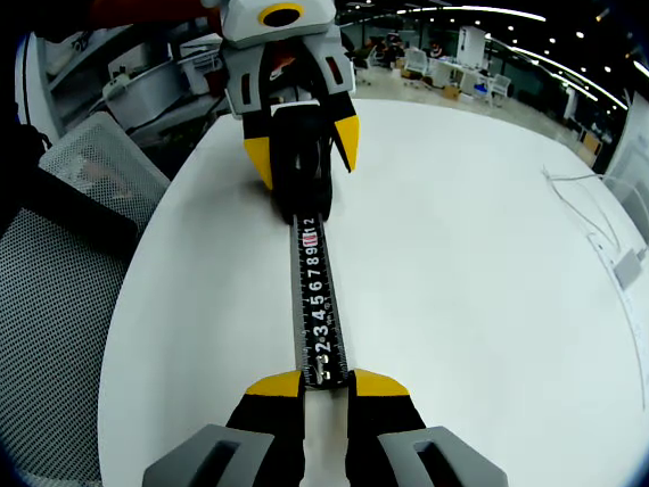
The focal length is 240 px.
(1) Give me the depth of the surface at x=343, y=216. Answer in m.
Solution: 0.209
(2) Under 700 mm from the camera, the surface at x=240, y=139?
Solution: yes
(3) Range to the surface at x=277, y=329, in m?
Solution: 0.145
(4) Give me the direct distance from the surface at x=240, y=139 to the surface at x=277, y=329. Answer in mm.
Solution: 306
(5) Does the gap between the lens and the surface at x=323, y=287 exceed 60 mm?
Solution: yes
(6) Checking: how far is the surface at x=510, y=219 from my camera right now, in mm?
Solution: 207
